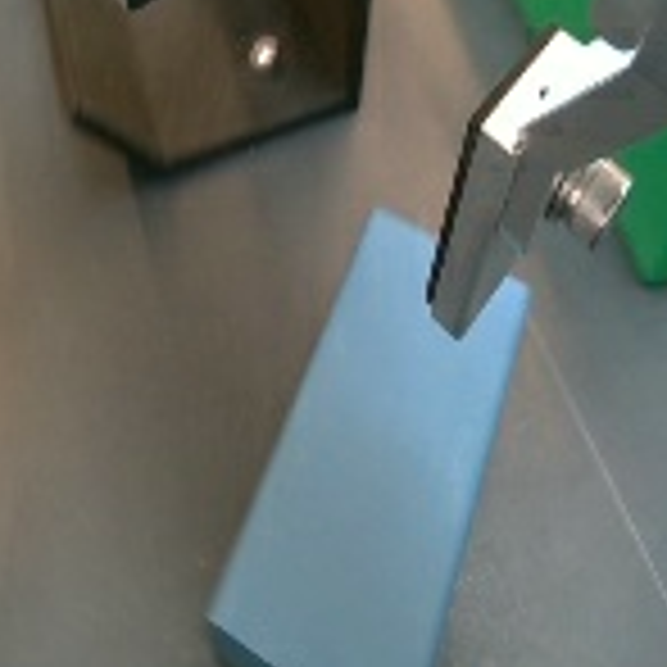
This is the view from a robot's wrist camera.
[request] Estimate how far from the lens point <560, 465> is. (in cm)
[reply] 22.1 cm.
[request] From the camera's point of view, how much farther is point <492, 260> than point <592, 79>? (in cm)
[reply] 3.0 cm.
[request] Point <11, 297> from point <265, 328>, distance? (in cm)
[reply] 8.5 cm.
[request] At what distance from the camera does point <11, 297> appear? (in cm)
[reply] 22.7 cm.
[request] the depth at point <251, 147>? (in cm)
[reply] 25.7 cm.
